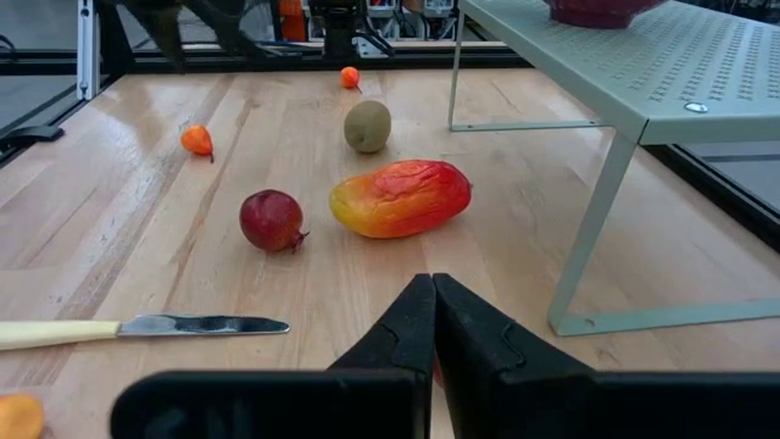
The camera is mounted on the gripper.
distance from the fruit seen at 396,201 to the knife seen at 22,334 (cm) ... 26
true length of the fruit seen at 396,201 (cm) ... 12
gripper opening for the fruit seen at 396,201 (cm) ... 6
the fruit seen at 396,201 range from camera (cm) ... 31
